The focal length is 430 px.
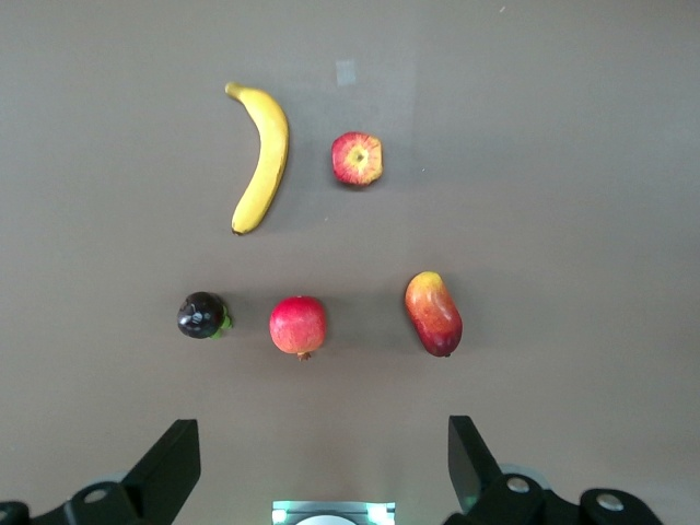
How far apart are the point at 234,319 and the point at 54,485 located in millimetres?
410

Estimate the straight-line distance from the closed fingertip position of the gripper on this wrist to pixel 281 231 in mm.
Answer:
446

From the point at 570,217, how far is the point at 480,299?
6.66 inches

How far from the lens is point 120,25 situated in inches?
20.68

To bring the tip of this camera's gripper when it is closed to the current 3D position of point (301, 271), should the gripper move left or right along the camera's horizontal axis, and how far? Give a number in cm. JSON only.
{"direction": "left", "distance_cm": 6.3}

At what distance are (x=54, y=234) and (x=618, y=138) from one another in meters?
0.785

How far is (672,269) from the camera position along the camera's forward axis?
0.614 meters

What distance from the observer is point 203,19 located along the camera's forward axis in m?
0.526

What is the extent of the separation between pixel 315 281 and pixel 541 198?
33.7 centimetres

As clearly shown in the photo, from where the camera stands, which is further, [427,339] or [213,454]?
[213,454]

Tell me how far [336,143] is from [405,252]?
0.178 meters

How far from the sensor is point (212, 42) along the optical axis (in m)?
0.532

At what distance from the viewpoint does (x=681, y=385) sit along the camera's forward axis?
65.8 centimetres

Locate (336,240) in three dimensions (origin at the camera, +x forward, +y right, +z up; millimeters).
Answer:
(592, -24, 38)

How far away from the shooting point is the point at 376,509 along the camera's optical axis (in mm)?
692

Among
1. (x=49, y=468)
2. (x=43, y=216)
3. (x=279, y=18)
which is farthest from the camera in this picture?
(x=49, y=468)

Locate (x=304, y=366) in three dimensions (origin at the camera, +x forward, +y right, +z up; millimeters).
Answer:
(633, -73, -149)

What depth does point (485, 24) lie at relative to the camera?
536 mm

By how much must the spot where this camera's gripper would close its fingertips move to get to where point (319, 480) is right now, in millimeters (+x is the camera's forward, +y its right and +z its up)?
(513, -43, -281)

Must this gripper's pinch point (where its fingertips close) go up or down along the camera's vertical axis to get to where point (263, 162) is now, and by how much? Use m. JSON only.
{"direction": "up", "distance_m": 0.194}

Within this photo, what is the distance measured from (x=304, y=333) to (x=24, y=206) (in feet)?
1.374

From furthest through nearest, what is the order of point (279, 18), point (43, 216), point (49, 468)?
point (49, 468) → point (43, 216) → point (279, 18)

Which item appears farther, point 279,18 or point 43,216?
point 43,216

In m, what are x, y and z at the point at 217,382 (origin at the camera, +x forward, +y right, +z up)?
(0.636, -0.205, -0.173)

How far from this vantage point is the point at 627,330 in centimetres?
63.5

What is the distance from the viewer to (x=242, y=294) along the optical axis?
60.6cm

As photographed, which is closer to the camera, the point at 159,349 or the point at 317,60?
the point at 317,60
